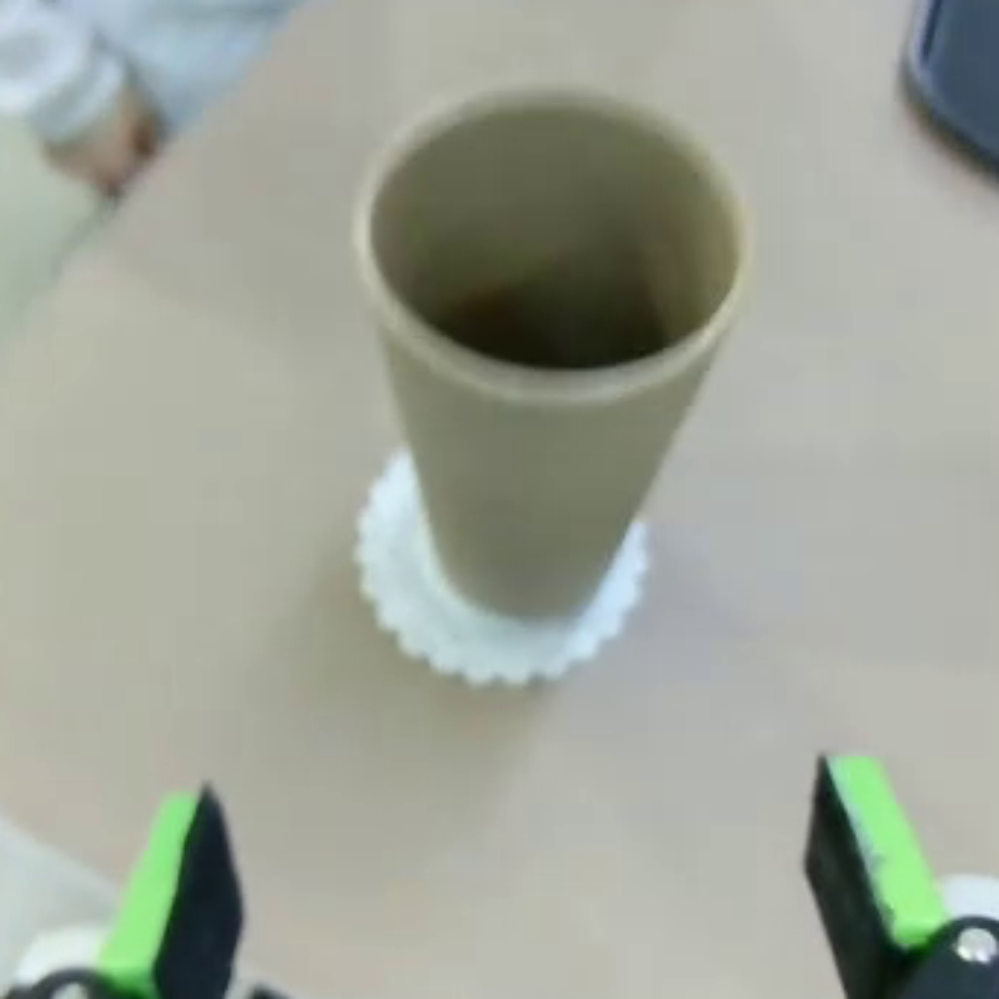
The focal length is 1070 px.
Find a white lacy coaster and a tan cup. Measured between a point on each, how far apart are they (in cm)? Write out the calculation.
White lacy coaster: pixel (465, 641), depth ≈ 34.9 cm
Tan cup: pixel (550, 238), depth ≈ 28.4 cm
Gap across the image ≈ 12.2 cm
Depth gap = 34.9 - 28.4 = 6.5 cm
Straight-line distance = √(gap across the image² + depth gap²) = √(12.2² + 6.5²) = 13.8 cm
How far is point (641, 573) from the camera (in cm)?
35.8
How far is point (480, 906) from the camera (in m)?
0.310
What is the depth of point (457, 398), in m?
0.218
